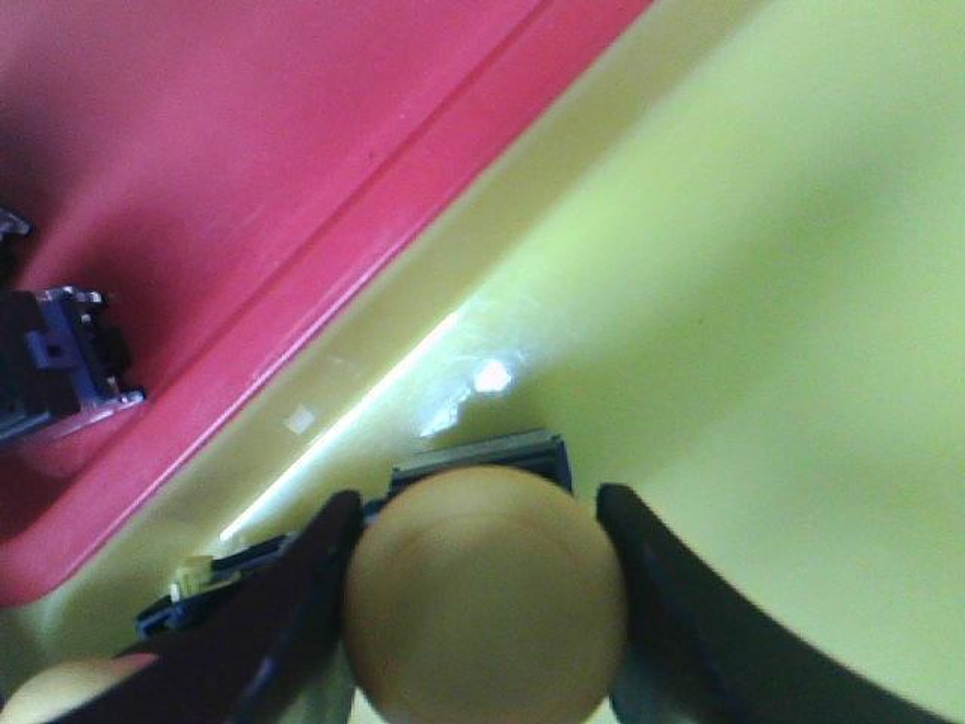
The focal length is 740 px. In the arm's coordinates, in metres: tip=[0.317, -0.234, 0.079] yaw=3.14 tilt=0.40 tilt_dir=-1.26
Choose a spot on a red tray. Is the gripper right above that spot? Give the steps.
Red tray: pixel (219, 165)
Spot straight below the gripper: (497, 548)
Gap right in the image ≈ -0.074 m
Gap up in the image ≈ 0.080 m
Image right, in the arm's axes = (cos(yaw), sin(yaw)) = (cos(3.14), sin(3.14)) = (-1.000, 0.002)
Image up, in the arm's axes = (-sin(yaw), cos(yaw)) = (-0.002, -1.000)
Move = gap right * image right + gap up * image up = -0.074 * (-1.000, 0.002) + 0.080 * (-0.002, -1.000) = (0.074, -0.080) m
Target = tip + move = (0.317, -0.234) + (0.074, -0.080) = (0.391, -0.314) m
Length of the move = sqrt(0.074^2 + (-0.080)^2) = 0.109 m
Lined up (within 0.02 m)? 0.109 >= 0.02, so no
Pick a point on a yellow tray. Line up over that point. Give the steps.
Yellow tray: pixel (701, 279)
Spot straight below the gripper: (497, 548)
Gap right in the image ≈ 0.042 m
Gap up in the image ≈ 0.047 m
Image right, in the arm's axes = (cos(yaw), sin(yaw)) = (cos(3.14), sin(3.14)) = (-1.000, 0.002)
Image up, in the arm's axes = (-sin(yaw), cos(yaw)) = (-0.002, -1.000)
Move = gap right * image right + gap up * image up = 0.042 * (-1.000, 0.002) + 0.047 * (-0.002, -1.000) = (-0.042, -0.047) m
Target = tip + move = (0.317, -0.234) + (-0.042, -0.047) = (0.275, -0.281) m
Length of the move = sqrt((-0.042)^2 + (-0.047)^2) = 0.063 m
Lined up before moving (within 0.02 m)? 0.063 >= 0.02, so no
